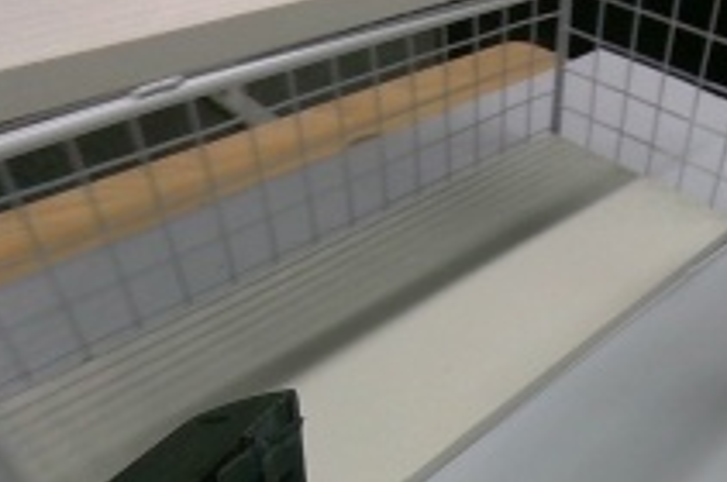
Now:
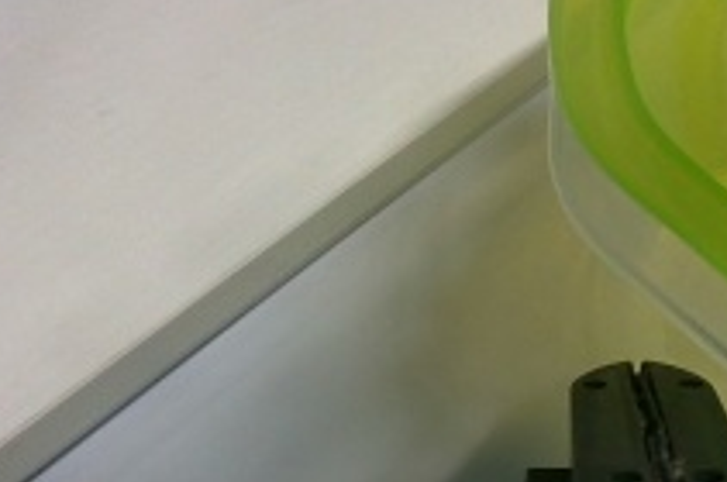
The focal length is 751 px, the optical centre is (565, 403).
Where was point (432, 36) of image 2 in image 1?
[415, 434]
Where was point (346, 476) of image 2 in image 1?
out of view
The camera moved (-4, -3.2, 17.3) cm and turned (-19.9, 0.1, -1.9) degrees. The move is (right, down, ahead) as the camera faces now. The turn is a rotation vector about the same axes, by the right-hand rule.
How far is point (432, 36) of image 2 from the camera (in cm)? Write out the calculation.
Match in image 1: (415, 434)
Lens distortion: small
Corrected for the turn = (415, 434) rotated by (19.9, -0.1, 1.9) degrees = (410, 160)
Disparity in y = 160 - 36 = 124 px
Pixels from centre = 160 - 403 = -243 px
Depth = (focal length * move down - pixels from centre * move ahead) / disparity = (751 * (-3.2) - (-243) * 17.3) / 124 = (-2403.2 - (-4203.9)) / 124 = 1800.7 / 124 = 14.5 cm
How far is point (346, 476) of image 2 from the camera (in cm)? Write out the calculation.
Match in image 1: out of view, so can't triangulate
Depth by eye ~ 11.7 cm
